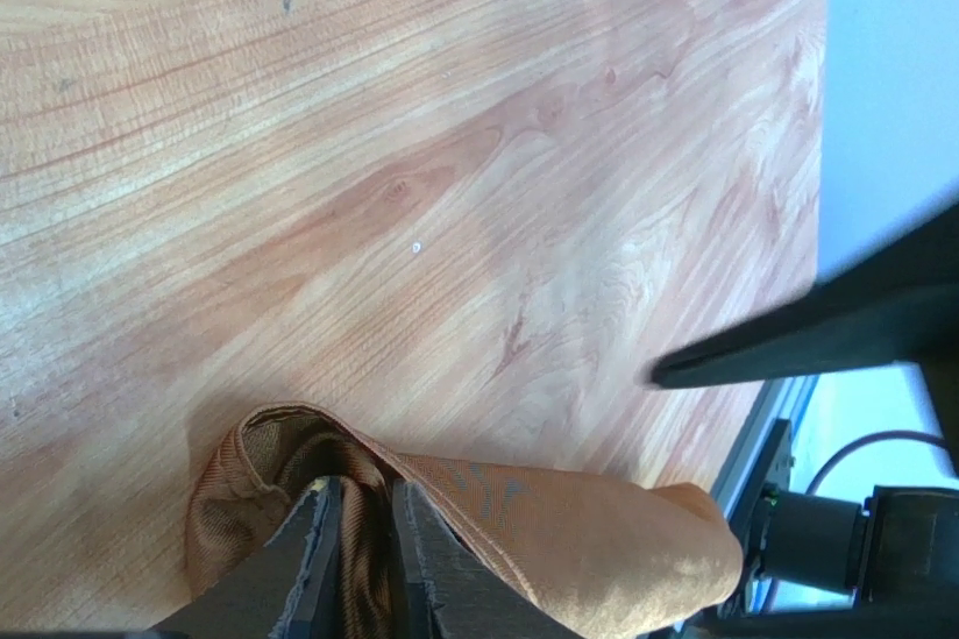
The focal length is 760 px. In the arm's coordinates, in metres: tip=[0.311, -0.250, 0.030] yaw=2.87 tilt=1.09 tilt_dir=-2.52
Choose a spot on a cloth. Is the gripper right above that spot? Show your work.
Cloth: pixel (615, 551)
Going straight down, the gripper lands at: (365, 501)
Gap right in the picture ≈ 0.103 m
Gap up in the picture ≈ -0.031 m
Picture right, in the arm's axes = (cos(yaw), sin(yaw)) = (cos(2.87), sin(2.87)) = (-0.963, 0.268)
Picture up, in the arm's axes = (-sin(yaw), cos(yaw)) = (-0.268, -0.963)
Move = gap right · picture right + gap up · picture up = 0.103 · (-0.963, 0.268) + (-0.031) · (-0.268, -0.963) = (-0.091, 0.057) m
Goal = tip + move = (0.311, -0.250) + (-0.091, 0.057) = (0.220, -0.193) m
Length of the move = √((-0.091)² + 0.057²) = 0.107 m
Lined up (within 0.02 m)? 0.107 ≥ 0.02, so no
